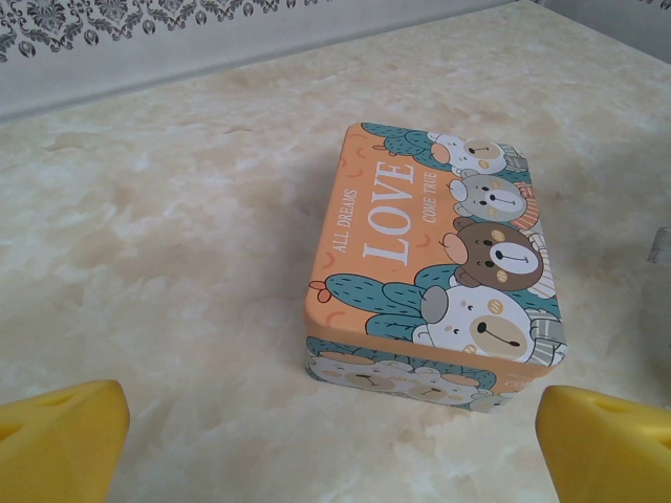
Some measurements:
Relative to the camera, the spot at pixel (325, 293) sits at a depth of 0.206 m.
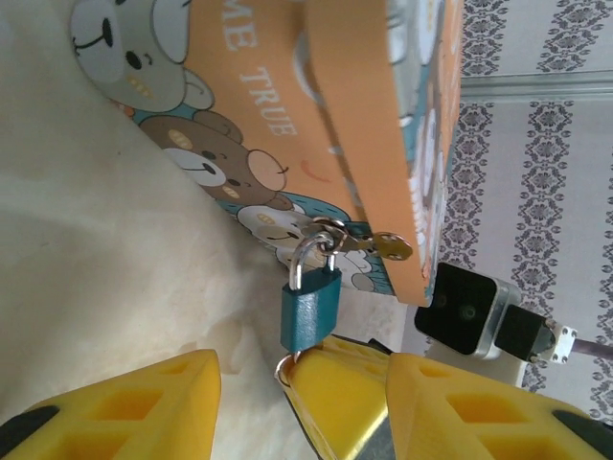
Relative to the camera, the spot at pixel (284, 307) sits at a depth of 0.131 m.
